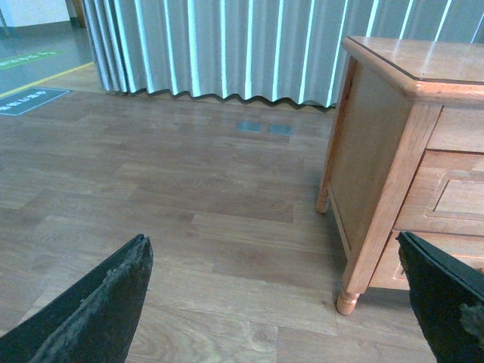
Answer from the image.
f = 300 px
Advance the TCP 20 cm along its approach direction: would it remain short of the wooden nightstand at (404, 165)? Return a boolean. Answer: True
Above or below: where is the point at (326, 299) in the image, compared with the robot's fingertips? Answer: Below
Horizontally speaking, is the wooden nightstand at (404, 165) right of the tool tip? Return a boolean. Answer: True
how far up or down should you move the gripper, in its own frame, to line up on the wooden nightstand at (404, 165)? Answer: Down: 13.0 cm
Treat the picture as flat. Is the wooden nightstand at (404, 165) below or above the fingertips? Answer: Above
